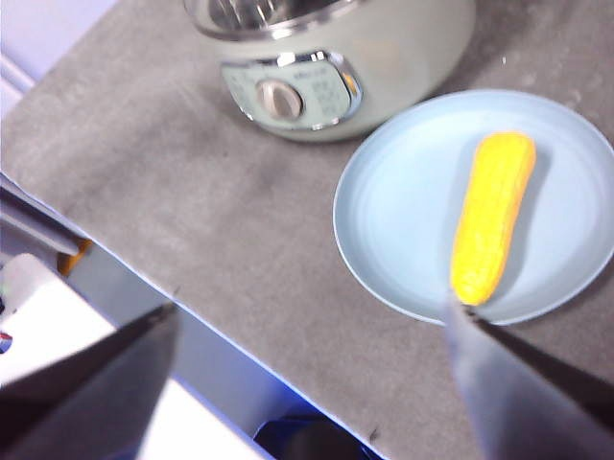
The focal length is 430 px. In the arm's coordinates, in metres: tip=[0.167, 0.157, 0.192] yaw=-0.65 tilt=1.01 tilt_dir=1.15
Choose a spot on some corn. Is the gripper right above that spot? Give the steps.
Corn: at (494, 216)
Going straight down, the gripper lands at: (405, 422)
Offset right in the image ≈ 0.078 m
Offset up in the image ≈ 0.114 m
Image right, in the arm's axes = (cos(yaw), sin(yaw)) = (cos(-0.65), sin(-0.65)) = (0.796, -0.605)
Image up, in the arm's axes = (-sin(yaw), cos(yaw)) = (0.605, 0.796)
Move = offset right × image right + offset up × image up = 0.078 × (0.796, -0.605) + 0.114 × (0.605, 0.796) = (0.131, 0.044) m
Goal = tip + move = (0.167, 0.157) + (0.131, 0.044) = (0.298, 0.201) m
Length of the move = √(0.131² + 0.044²) = 0.138 m
Lined up (within 0.02 m)? 0.138 ≥ 0.02, so no
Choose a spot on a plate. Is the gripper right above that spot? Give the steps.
Plate: at (393, 212)
Going straight down, the gripper lands at: (405, 422)
Offset right in the image ≈ 0.010 m, ignoring height (the point only appears left of the landing spot because of the viewpoint)
Offset up in the image ≈ 0.157 m
Image right, in the arm's axes = (cos(yaw), sin(yaw)) = (cos(-0.65), sin(-0.65)) = (0.796, -0.605)
Image up, in the arm's axes = (-sin(yaw), cos(yaw)) = (0.605, 0.796)
Move = offset right × image right + offset up × image up = 0.010 × (0.796, -0.605) + 0.157 × (0.605, 0.796) = (0.103, 0.119) m
Goal = tip + move = (0.167, 0.157) + (0.103, 0.119) = (0.270, 0.276) m
Length of the move = √(0.103² + 0.119²) = 0.157 m
Lined up (within 0.02 m)? 0.157 ≥ 0.02, so no
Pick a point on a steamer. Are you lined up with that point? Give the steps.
Steamer: at (384, 49)
Going straight down, the gripper lands at: (405, 422)
Offset right in the image ≈ 0.026 m, ignoring height (the point only appears left of the landing spot because of the viewpoint)
Offset up in the image ≈ 0.240 m
Image right, in the arm's axes = (cos(yaw), sin(yaw)) = (cos(-0.65), sin(-0.65)) = (0.796, -0.605)
Image up, in the arm's axes = (-sin(yaw), cos(yaw)) = (0.605, 0.796)
Move = offset right × image right + offset up × image up = 0.026 × (0.796, -0.605) + 0.240 × (0.605, 0.796) = (0.166, 0.175) m
Goal = tip + move = (0.167, 0.157) + (0.166, 0.175) = (0.333, 0.332) m
Length of the move = √(0.166² + 0.175²) = 0.241 m
Lined up (within 0.02 m)? 0.241 ≥ 0.02, so no
